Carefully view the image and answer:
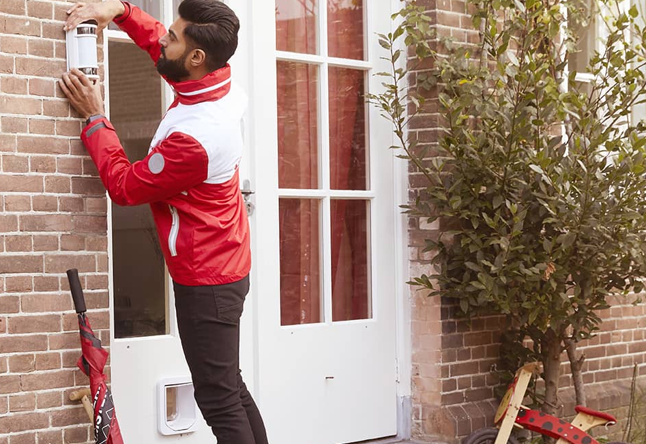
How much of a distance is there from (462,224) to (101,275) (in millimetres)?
2035

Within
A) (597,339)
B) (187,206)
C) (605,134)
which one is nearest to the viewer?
(187,206)

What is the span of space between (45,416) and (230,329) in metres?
0.73

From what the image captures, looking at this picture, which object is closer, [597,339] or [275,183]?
[275,183]

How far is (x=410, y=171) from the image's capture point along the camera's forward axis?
564cm

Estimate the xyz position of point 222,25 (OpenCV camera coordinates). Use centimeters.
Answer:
(-36, -70, 396)

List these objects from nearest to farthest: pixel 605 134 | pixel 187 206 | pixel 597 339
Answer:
pixel 187 206, pixel 605 134, pixel 597 339

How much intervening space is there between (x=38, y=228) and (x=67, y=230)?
4.7 inches

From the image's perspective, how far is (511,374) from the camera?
581 centimetres

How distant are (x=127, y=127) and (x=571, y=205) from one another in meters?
1.98

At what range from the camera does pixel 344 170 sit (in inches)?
217

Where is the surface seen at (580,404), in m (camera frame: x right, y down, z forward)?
(1.29, 0.92, 5.61)

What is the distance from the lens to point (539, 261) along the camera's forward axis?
17.2ft

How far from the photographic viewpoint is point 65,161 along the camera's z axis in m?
4.07

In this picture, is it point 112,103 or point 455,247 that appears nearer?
point 112,103

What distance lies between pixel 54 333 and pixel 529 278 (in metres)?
2.22

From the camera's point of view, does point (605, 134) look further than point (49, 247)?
Yes

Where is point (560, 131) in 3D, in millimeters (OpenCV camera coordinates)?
(1338, -507, 6319)

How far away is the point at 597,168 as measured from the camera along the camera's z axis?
5223 millimetres

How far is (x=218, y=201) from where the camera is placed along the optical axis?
13.2 feet

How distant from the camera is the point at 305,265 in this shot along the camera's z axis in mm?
5352

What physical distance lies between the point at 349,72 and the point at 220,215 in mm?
1786

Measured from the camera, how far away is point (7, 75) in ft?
12.9
